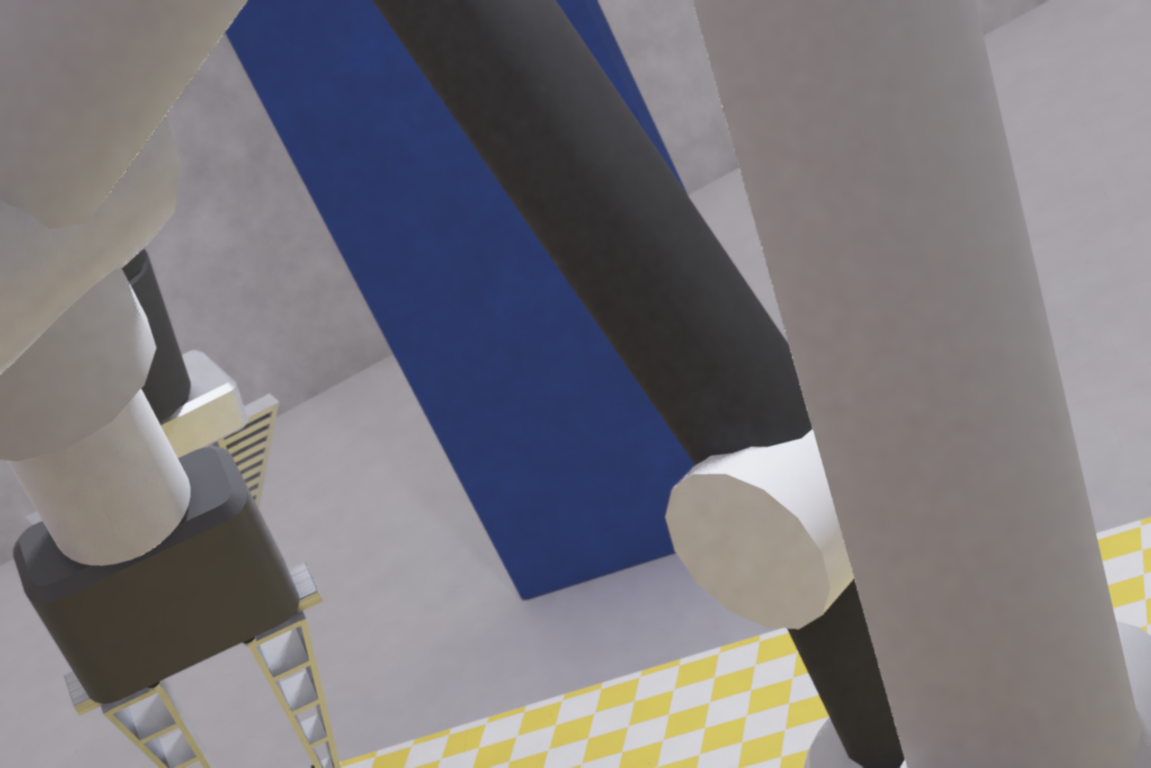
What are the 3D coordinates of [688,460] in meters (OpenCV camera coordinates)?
(0.123, 0.084, 2.923)

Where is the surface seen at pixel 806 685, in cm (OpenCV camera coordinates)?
(10.5, 13.7, 122.3)

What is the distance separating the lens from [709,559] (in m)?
1.040

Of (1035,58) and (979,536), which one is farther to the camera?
(1035,58)

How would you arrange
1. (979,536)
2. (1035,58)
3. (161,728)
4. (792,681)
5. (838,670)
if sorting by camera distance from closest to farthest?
(979,536), (161,728), (838,670), (792,681), (1035,58)

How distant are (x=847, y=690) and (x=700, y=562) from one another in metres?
0.078

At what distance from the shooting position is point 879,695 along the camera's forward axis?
3.451ft

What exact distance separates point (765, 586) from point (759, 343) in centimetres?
9.4

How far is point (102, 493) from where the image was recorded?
810 mm

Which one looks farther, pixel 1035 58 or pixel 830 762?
pixel 1035 58

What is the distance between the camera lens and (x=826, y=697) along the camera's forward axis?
3.505 ft

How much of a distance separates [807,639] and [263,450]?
0.397 metres

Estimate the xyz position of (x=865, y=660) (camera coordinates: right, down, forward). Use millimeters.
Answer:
(113, 108, 1045)

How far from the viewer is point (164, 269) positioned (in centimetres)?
382.4

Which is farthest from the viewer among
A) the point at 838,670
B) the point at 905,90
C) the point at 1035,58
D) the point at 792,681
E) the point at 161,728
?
the point at 1035,58

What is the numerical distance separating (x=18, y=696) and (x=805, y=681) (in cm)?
237.0

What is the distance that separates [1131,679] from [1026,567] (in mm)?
90

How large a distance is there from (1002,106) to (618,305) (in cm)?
282.9

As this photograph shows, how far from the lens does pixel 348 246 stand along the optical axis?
112.86 inches

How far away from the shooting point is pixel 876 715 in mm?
1057

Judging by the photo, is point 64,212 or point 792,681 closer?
point 64,212

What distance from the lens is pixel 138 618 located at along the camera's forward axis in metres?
0.853

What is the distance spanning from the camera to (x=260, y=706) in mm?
3103
